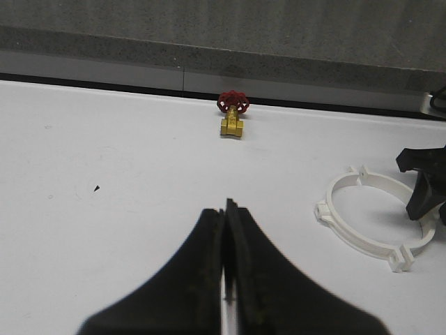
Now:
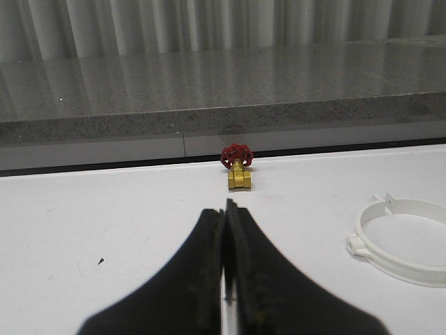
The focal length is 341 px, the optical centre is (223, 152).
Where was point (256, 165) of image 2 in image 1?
[249, 112]
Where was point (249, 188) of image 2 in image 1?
[239, 137]
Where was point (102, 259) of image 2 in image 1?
[97, 187]
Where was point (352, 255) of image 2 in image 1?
[318, 218]
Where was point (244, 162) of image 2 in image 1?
[239, 108]
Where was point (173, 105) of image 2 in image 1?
[178, 37]
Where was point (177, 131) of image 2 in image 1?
[178, 66]
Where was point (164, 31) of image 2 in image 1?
out of view
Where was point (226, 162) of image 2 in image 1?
[222, 105]
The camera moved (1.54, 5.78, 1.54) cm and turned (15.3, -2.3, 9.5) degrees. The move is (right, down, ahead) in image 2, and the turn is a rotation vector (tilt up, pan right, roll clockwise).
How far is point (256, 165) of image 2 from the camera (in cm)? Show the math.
In image 1: (249, 112)
Lens distortion: small
With the camera's turn undone = (249, 112) rotated by (-15.3, 2.3, -9.5) degrees = (264, 198)
Parallax in y = 198 - 165 = 33 px
Pixels from centre = 198 - 152 = 46 px
Depth = (focal length * move down - pixels from centre * move ahead) / parallax = (341 * 5.78 - 46 * 1.54) / 33 = (1970.98 - 70.84) / 33 = 1900.14 / 33 = 57.6 cm
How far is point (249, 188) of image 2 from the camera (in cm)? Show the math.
In image 1: (239, 137)
Lens distortion: small
With the camera's turn undone = (239, 137) rotated by (-15.3, 2.3, -9.5) degrees = (258, 225)
Parallax in y = 225 - 188 = 37 px
Pixels from centre = 225 - 152 = 73 px
Depth = (focal length * move down - pixels from centre * move ahead) / parallax = (341 * 5.78 - 73 * 1.54) / 37 = (1970.98 - 112.42) / 37 = 1858.56 / 37 = 50.2 cm
